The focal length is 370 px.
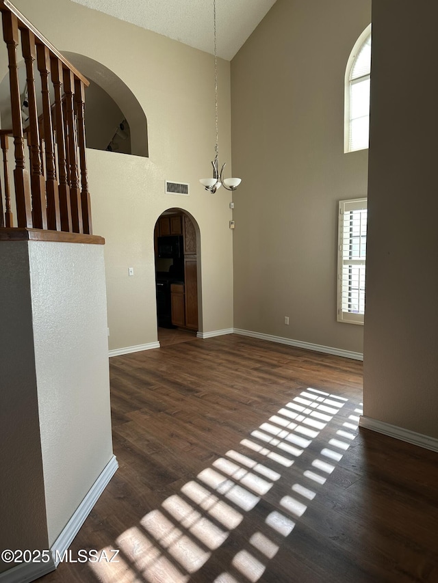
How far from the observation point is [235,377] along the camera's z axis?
14.0 feet

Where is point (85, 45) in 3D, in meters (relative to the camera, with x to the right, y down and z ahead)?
(-1.67, -3.10, 4.70)

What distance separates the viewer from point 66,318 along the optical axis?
6.15 ft

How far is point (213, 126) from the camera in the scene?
20.2ft

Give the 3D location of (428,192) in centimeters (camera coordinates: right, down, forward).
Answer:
(144, -68, 256)

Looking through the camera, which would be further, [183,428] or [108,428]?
[183,428]

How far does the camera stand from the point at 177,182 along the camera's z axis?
18.9 feet

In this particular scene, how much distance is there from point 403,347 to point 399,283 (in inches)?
18.6

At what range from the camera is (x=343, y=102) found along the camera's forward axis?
473 cm

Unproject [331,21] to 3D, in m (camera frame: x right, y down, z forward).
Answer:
(1.44, -3.46, 4.78)

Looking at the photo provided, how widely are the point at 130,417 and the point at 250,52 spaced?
224 inches

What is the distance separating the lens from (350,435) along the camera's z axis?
2877 mm

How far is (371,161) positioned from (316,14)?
11.2ft

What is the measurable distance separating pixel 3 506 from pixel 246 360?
3.59 m

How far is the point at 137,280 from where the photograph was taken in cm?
545

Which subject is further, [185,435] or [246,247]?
[246,247]

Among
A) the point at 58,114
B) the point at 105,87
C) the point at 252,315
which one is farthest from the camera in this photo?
the point at 252,315

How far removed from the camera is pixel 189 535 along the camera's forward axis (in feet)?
6.14

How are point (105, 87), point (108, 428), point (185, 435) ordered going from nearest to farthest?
point (108, 428), point (185, 435), point (105, 87)

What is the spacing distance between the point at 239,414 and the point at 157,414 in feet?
2.39

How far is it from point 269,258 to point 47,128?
4366 millimetres

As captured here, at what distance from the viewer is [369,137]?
2863mm

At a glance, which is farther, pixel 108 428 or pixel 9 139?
pixel 9 139
